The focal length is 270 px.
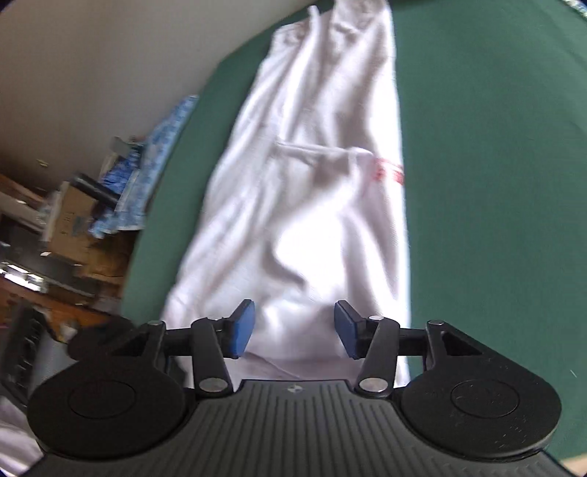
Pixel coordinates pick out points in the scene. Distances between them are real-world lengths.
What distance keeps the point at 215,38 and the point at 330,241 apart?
736mm

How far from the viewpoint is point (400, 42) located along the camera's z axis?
22.3 cm

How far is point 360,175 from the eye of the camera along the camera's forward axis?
0.172 m

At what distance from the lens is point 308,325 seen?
149 millimetres

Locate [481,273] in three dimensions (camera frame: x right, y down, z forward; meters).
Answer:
(0.095, 0.018, 0.117)

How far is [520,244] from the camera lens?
0.107 metres

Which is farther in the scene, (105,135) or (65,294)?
(65,294)

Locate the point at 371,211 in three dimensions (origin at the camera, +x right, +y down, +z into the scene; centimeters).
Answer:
(4.6, -1.6, 16.3)

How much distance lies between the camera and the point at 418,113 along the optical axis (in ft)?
0.586

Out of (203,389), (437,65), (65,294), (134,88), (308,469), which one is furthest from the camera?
(65,294)

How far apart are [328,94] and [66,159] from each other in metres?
1.663

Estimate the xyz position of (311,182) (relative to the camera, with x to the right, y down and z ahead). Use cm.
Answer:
(1.1, -4.0, 20.0)

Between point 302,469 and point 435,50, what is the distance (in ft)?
0.975

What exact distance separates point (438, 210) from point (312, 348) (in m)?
0.106

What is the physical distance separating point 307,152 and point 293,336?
0.467ft

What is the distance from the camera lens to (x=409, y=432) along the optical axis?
0.124 feet

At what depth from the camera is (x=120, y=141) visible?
2.387ft

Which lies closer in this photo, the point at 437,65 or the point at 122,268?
the point at 437,65

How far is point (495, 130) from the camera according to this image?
134 mm

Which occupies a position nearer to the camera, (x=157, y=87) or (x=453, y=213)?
(x=453, y=213)

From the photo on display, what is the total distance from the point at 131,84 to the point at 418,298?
1045 mm

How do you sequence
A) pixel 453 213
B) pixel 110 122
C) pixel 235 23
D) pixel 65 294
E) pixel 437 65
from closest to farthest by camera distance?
pixel 453 213
pixel 437 65
pixel 235 23
pixel 110 122
pixel 65 294

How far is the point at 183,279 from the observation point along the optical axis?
0.813 feet
